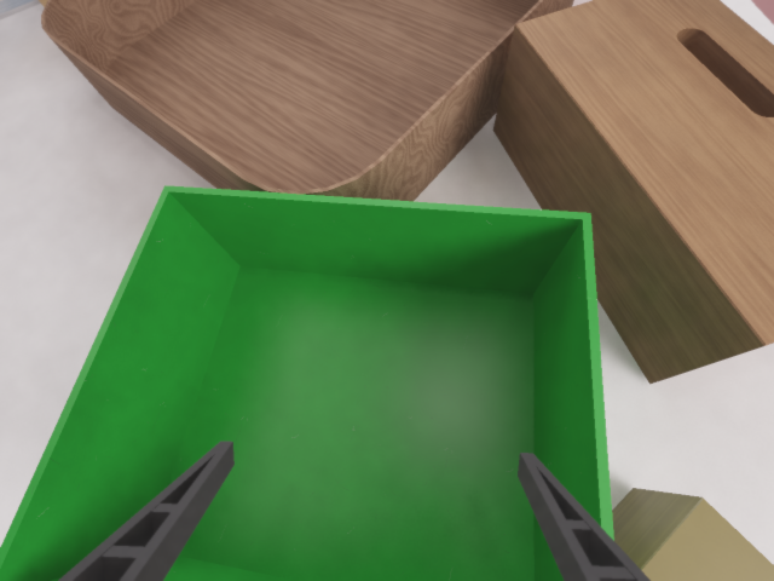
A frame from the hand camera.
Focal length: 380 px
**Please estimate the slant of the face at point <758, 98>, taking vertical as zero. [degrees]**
0

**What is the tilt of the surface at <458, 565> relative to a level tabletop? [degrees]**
0

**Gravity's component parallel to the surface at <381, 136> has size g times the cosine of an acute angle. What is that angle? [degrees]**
90

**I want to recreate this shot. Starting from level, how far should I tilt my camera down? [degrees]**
66

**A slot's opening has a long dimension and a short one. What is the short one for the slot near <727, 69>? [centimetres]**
1.4

